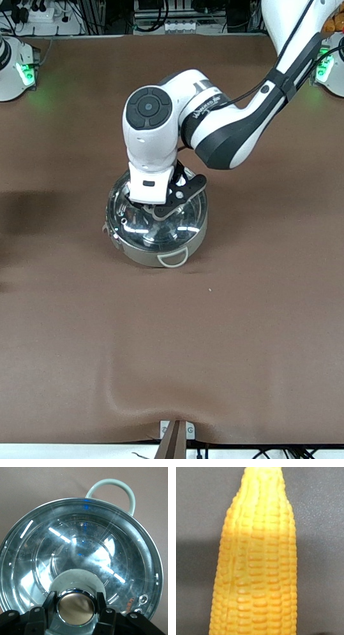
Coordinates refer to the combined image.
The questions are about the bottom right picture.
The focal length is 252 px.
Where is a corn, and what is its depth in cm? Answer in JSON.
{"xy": [252, 597], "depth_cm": 12.1}
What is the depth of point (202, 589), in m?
0.155
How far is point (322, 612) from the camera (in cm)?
15.8
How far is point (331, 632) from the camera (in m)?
0.160
